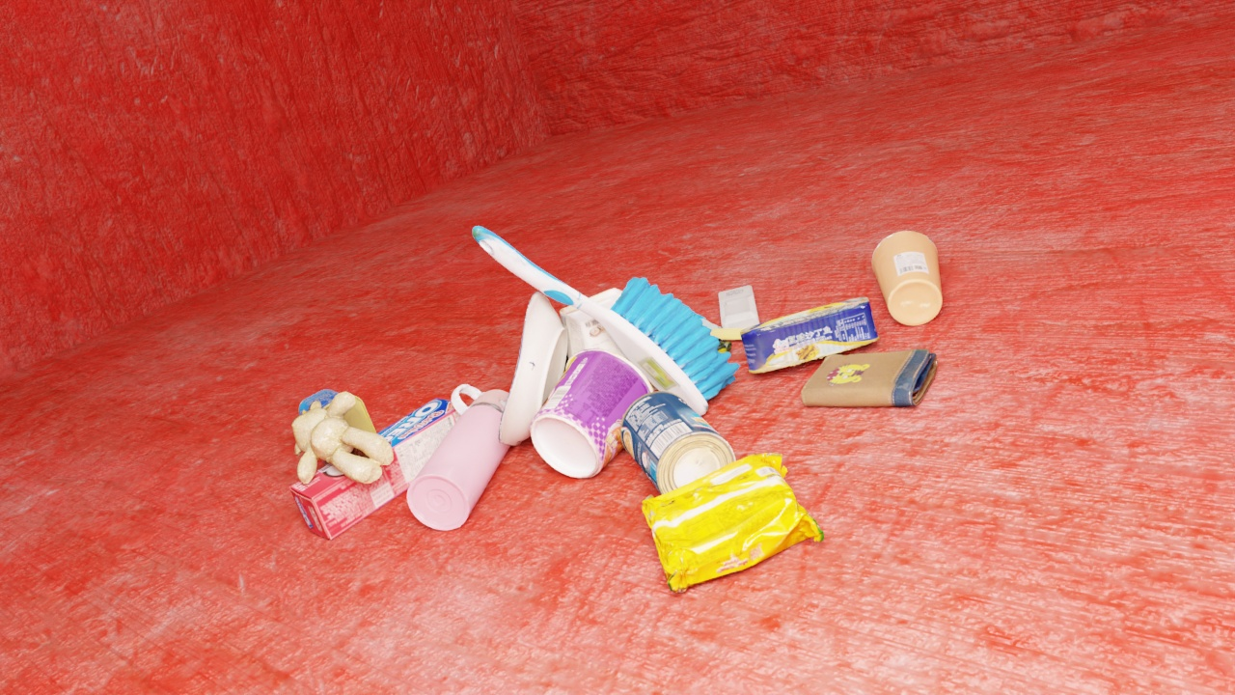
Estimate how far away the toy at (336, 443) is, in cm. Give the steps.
Opposite edges: (295, 449), (393, 449)
True size parallel to the image plane ≈ 10.4 cm
Size in pixels = 393 − 295 = 98 px
Focal length ≈ 890 px
Distance = focal length × true size ÷ size in pixels = 890 × 10.4 ÷ 98 = 94.4 cm
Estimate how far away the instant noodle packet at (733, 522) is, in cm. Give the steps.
Opposite edges: (656, 547), (795, 495)
True size parallel to the image plane ≈ 12.0 cm
Size in pixels = √((795 − 656)² + (547 − 495)²) = 148 px
Distance = focal length × true size ÷ size in pixels = 890 × 12.0 ÷ 148 = 72.2 cm
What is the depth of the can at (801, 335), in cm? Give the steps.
Opposite edges: (745, 353), (872, 317)
True size parallel to the image plane ≈ 14.5 cm
Size in pixels = √((872 − 745)² + (353 − 317)²) = 132 px
Distance = focal length × true size ÷ size in pixels = 890 × 14.5 ÷ 132 = 97.8 cm
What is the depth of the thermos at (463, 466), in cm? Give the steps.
Opposite edges: (496, 389), (431, 528)
True size parallel to the image plane ≈ 16.4 cm
Size in pixels = √((496 − 431)² + (528 − 389)²) = 153 px
Distance = focal length × true size ÷ size in pixels = 890 × 16.4 ÷ 153 = 95.4 cm
